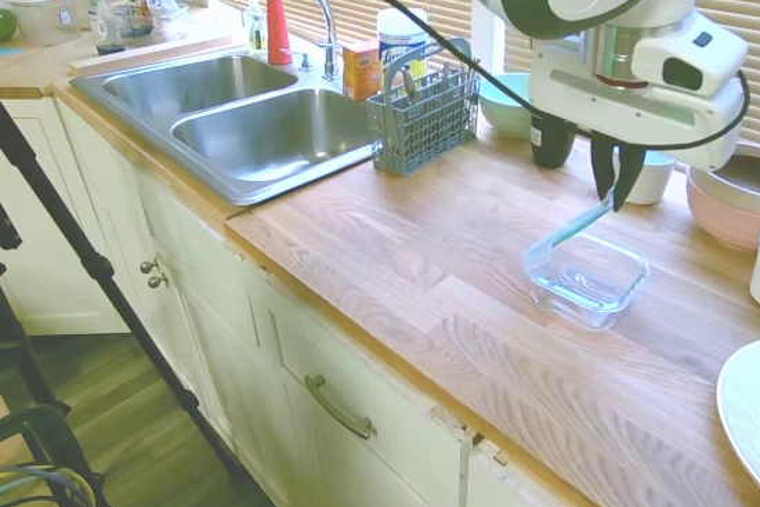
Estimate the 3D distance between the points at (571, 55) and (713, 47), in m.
0.121
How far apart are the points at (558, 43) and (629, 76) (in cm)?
9.0
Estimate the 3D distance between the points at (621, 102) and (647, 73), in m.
0.058
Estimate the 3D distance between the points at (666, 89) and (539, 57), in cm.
13.1
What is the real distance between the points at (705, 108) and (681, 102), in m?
0.023
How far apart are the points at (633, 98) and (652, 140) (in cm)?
4.1
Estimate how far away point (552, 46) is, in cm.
50.2
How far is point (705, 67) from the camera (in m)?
0.399
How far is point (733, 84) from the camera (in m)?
0.422
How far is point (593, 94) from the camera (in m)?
0.498
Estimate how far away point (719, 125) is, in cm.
42.1
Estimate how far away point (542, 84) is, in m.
0.535
